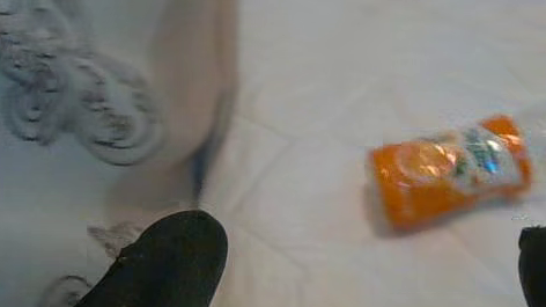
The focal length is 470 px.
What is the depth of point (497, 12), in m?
0.472
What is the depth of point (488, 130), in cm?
30.5
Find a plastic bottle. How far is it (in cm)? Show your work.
Pixel: (539, 150)
Endpoints: (504, 116), (524, 194)
Apparent size = sqrt((524 - 504)**2 + (194 - 116)**2) = 81 px
Actual size ~ 5.2 cm
Distance from the camera = focal length * actual size / apparent size = 470 * 5.2 / 81 = 30.2 cm
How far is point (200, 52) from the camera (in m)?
0.464
